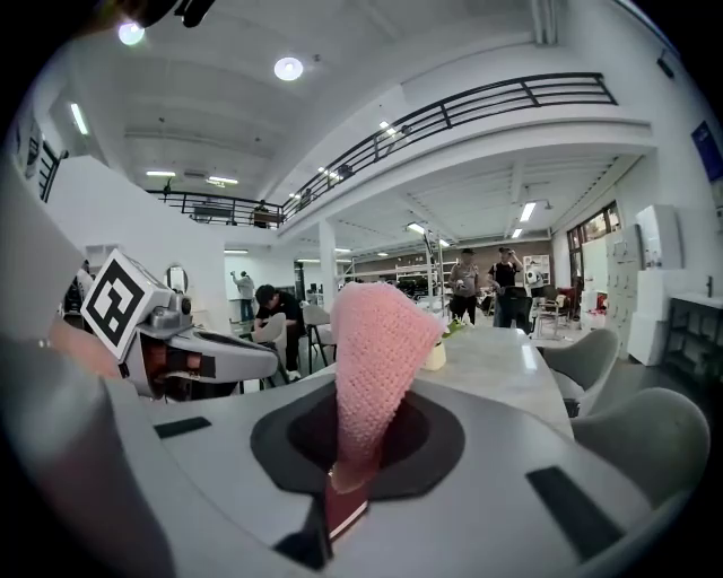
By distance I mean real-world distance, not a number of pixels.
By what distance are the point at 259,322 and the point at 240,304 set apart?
133.92 inches

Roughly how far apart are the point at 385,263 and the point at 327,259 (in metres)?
3.301

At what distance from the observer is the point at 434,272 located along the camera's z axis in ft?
7.492

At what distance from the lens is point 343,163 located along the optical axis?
3.129 meters

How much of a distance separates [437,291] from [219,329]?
3.791m

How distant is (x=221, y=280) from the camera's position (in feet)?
8.818

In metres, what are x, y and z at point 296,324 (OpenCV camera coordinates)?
(-0.765, 0.427, 1.831)

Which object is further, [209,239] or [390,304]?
[209,239]

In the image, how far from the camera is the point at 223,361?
0.107 meters

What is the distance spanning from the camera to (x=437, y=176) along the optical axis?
2.001 metres

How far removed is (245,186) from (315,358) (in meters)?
6.214

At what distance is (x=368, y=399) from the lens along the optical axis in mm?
69

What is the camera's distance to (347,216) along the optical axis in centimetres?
361.7

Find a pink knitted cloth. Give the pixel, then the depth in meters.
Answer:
(379, 350), 0.072 meters

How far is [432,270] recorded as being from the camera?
2122 millimetres

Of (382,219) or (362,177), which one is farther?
(382,219)

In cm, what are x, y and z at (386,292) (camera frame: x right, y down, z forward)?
(1.2, 0.3, 8.5)

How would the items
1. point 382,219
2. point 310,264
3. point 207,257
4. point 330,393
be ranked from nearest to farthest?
point 330,393, point 207,257, point 382,219, point 310,264
